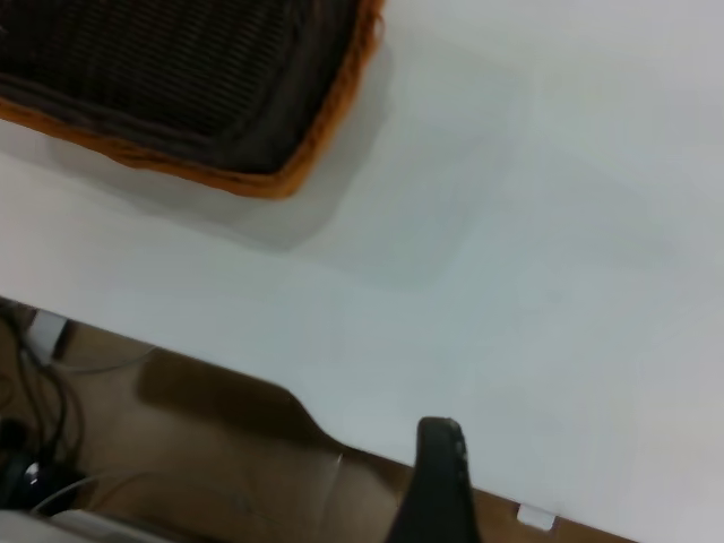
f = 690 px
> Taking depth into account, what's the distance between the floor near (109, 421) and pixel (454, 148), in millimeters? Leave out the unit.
955
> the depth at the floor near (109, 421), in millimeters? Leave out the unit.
1245
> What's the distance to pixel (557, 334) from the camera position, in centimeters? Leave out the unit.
48.5
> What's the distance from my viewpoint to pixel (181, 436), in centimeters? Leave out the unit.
122.3
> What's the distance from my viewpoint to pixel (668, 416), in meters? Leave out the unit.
0.464
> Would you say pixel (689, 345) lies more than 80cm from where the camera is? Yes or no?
no
